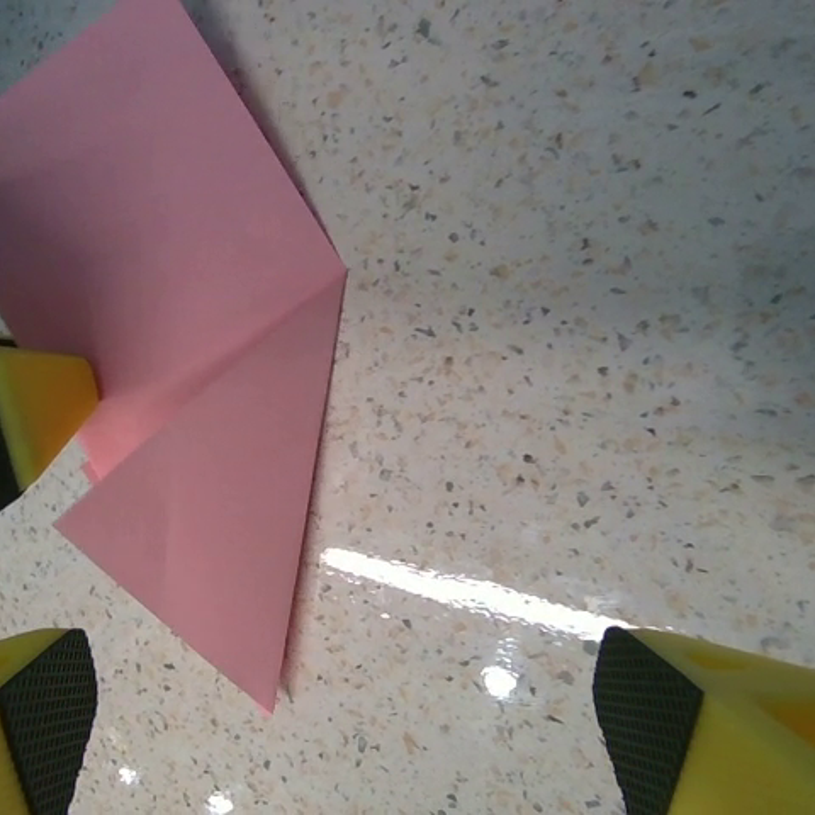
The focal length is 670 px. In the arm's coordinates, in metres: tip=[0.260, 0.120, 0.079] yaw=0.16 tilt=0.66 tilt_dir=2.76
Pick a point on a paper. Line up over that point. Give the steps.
Paper: at (138, 236)
Where the gripper would land: (521, 525)
Offset right in the picture ≈ -0.112 m
Offset up in the picture ≈ 0.073 m
Picture right, in the arm's axes = (cos(yaw), sin(yaw)) = (cos(0.16), sin(0.16)) = (0.987, 0.159)
Picture up, in the arm's axes = (-sin(yaw), cos(yaw)) = (-0.159, 0.987)
Move = offset right × picture right + offset up × picture up = -0.112 × (0.987, 0.159) + 0.073 × (-0.159, 0.987) = (-0.122, 0.054) m
Target = tip + move = (0.260, 0.120) + (-0.122, 0.054) = (0.138, 0.174) m
Length of the move = √((-0.122)² + 0.054²) = 0.133 m
Lined up before moving (within 0.02 m)? 0.133 ≥ 0.02, so no
